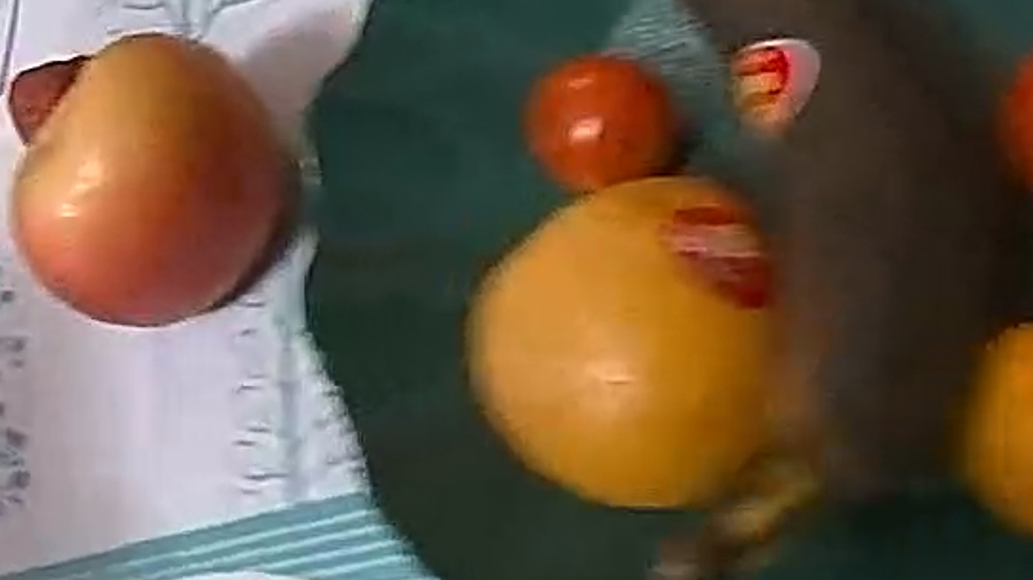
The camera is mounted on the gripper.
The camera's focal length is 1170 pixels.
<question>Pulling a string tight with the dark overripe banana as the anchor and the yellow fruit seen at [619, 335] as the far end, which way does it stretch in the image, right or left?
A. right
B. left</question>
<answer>B.</answer>
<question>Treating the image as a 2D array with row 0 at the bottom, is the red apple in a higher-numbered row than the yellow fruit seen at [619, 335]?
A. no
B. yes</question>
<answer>B.</answer>
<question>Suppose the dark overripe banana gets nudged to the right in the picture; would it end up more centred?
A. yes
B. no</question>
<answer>B.</answer>
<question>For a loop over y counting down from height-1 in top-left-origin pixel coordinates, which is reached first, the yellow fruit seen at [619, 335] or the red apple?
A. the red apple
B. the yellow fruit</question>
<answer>B.</answer>
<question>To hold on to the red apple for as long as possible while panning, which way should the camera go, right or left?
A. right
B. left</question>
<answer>B.</answer>
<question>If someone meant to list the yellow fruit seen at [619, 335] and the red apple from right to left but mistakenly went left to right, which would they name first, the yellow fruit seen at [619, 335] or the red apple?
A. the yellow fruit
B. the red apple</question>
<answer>B.</answer>
